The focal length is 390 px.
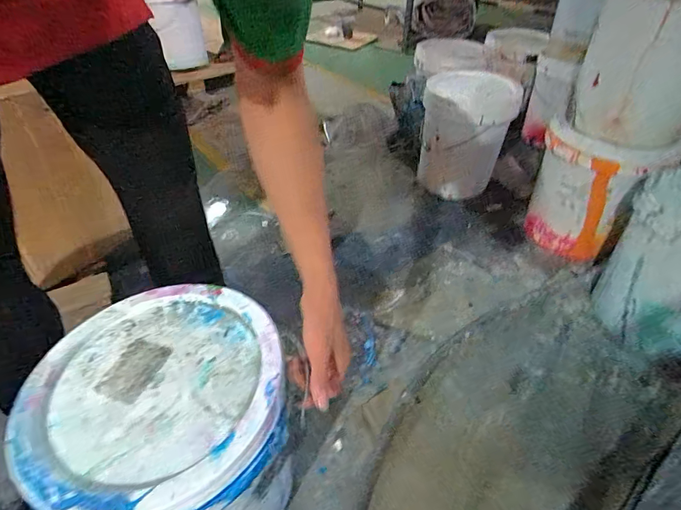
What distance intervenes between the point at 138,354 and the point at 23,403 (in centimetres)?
12.6

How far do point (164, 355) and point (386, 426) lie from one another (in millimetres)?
491

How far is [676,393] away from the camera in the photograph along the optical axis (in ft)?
2.714

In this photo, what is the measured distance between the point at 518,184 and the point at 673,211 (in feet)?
2.382

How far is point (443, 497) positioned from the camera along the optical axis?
70.2 centimetres

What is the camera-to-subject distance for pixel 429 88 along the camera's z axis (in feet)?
4.511

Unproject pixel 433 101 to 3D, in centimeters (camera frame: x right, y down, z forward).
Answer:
(32.5, -53.5, 135.0)

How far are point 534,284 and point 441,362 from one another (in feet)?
1.335

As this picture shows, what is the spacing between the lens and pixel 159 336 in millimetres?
536

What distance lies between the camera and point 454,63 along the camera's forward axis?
152.3 centimetres

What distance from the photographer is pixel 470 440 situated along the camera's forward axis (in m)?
0.805

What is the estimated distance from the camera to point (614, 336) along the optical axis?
96.5 centimetres

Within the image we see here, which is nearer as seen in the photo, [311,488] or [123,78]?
[123,78]

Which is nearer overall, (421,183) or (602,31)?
(602,31)

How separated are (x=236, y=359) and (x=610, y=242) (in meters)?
1.007

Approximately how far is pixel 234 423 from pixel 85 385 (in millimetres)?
204

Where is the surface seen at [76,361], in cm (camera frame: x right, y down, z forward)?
(-34.4, 13.9, 50.4)

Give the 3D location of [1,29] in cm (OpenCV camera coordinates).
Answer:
(-32.3, -21.6, 36.8)

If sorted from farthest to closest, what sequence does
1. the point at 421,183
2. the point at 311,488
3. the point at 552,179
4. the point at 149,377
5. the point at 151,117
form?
1. the point at 421,183
2. the point at 552,179
3. the point at 311,488
4. the point at 151,117
5. the point at 149,377

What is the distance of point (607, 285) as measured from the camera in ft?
3.394

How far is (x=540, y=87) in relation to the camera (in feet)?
5.235

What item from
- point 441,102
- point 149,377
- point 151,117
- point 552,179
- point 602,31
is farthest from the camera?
point 441,102

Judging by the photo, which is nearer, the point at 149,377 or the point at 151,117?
the point at 149,377
